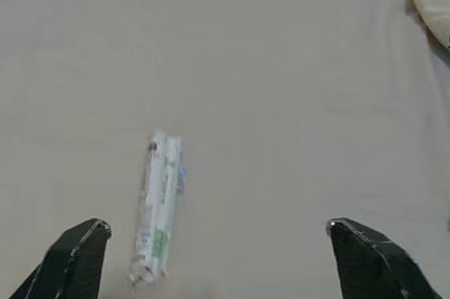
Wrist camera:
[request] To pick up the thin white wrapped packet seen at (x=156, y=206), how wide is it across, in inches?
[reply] Maybe 1.3 in.
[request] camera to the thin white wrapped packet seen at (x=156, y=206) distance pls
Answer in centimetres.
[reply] About 36.3 cm.
